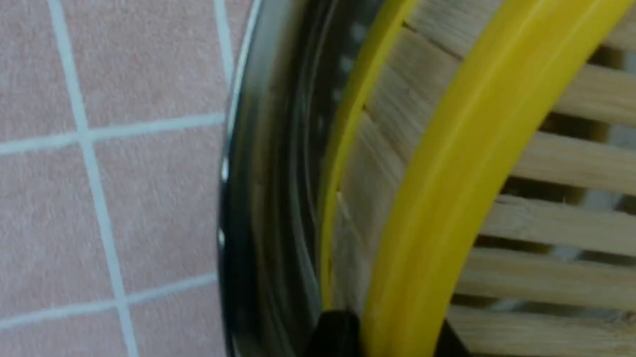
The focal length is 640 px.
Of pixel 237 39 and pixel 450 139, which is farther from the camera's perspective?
pixel 237 39

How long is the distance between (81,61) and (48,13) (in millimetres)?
13

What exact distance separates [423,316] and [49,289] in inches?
4.86

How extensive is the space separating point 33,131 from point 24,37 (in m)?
0.022

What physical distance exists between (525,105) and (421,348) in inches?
1.40

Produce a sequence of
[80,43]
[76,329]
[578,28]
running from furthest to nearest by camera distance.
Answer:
[76,329]
[80,43]
[578,28]

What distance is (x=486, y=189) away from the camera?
0.077 meters

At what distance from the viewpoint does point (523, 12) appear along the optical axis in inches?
2.89

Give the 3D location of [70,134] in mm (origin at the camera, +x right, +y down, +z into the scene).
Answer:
(-61, -11, 165)

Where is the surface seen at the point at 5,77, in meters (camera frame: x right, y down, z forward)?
(-0.072, -0.024, 0.157)

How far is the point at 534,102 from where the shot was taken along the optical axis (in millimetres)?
74

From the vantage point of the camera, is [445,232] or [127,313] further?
[127,313]

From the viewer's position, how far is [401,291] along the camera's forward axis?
0.273 feet

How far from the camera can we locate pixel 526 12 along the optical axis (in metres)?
0.073

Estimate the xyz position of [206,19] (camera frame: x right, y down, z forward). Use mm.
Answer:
(-28, -40, 167)

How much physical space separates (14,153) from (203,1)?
59 millimetres

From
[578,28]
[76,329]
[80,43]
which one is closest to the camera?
[578,28]

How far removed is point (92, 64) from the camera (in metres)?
0.162

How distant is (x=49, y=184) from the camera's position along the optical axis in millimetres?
166

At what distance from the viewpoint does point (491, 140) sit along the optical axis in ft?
0.246

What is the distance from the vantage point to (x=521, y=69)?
0.240ft

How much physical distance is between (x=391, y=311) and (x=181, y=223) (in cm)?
10.5

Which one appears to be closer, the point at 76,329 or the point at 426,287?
the point at 426,287
